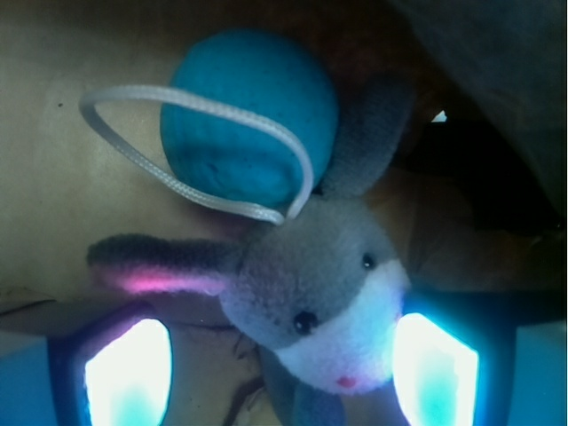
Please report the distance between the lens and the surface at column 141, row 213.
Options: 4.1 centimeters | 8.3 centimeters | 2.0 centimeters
8.3 centimeters
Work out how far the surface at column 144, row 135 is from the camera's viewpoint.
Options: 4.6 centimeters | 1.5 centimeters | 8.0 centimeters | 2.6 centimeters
8.0 centimeters
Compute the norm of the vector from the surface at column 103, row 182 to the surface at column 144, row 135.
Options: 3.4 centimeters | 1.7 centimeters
1.7 centimeters
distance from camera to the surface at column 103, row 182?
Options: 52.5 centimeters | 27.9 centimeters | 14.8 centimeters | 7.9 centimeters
7.9 centimeters
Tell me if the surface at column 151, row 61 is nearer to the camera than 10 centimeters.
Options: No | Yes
Yes
